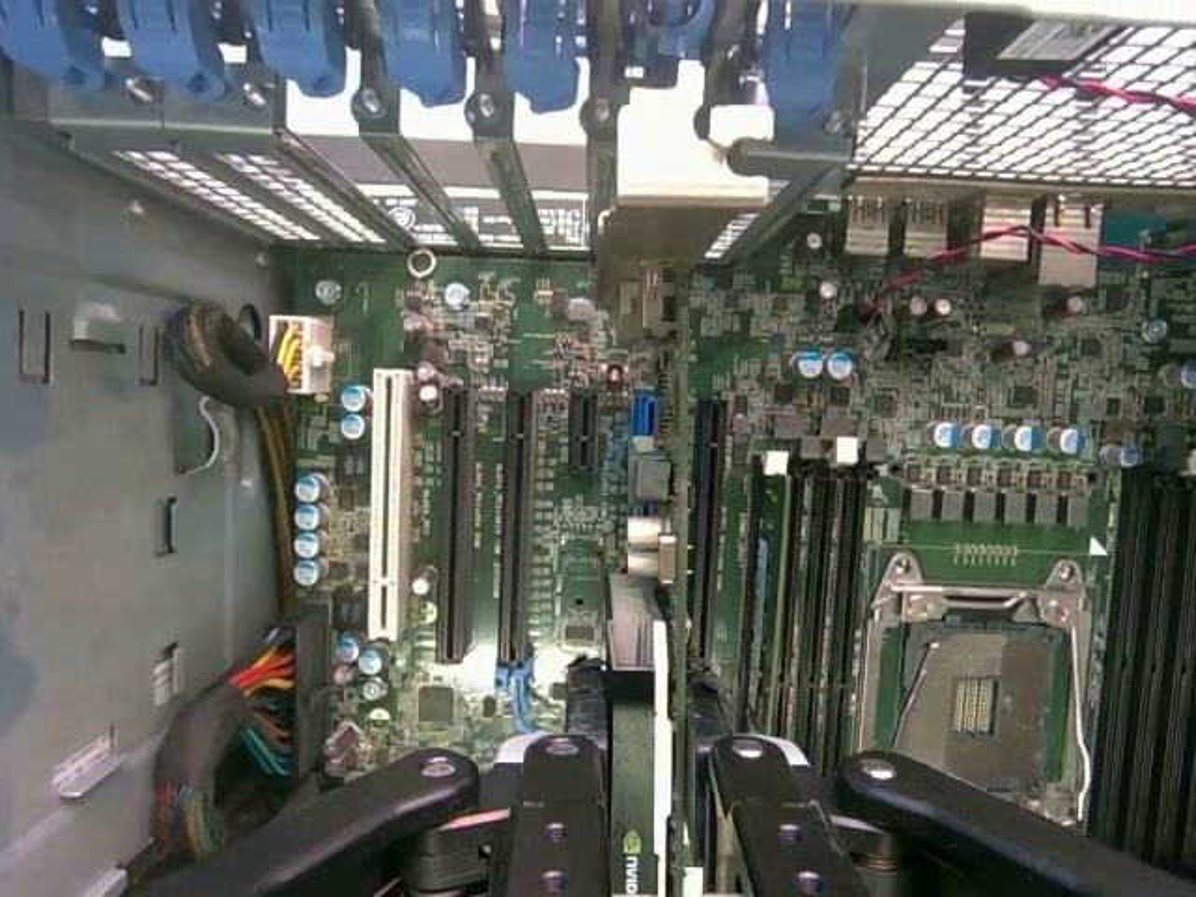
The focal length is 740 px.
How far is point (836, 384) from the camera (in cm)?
24.0
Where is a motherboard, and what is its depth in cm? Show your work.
Position in the image: (866, 475)
Endpoints: (302, 482), (1116, 542)
Span in the image = sqrt((1116 - 302)**2 + (542 - 482)**2) = 816 px
Physical span ~ 27.0 cm
Depth = focal length * physical span / span in the image = 740 * 27.0 / 816 = 24.5 cm
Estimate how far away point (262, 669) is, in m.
0.211
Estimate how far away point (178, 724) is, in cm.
18.7
